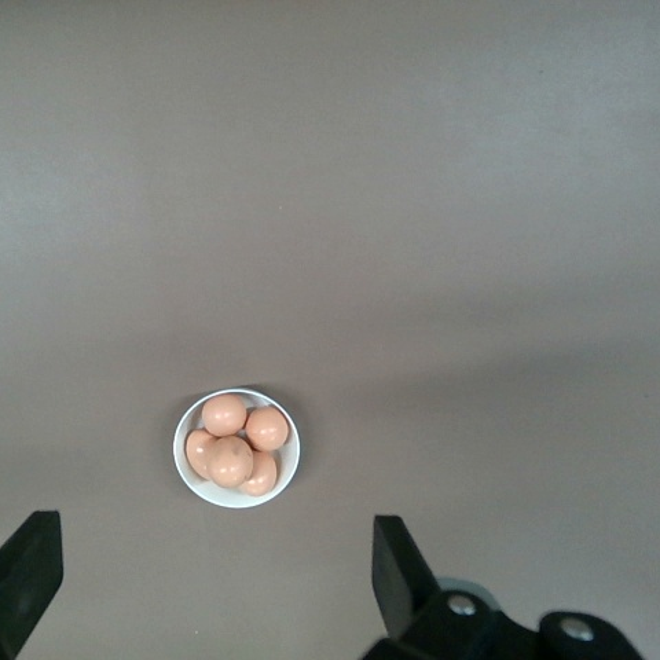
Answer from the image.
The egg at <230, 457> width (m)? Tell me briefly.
roughly 0.039 meters
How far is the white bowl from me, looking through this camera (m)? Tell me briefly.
Its depth is about 0.513 meters.
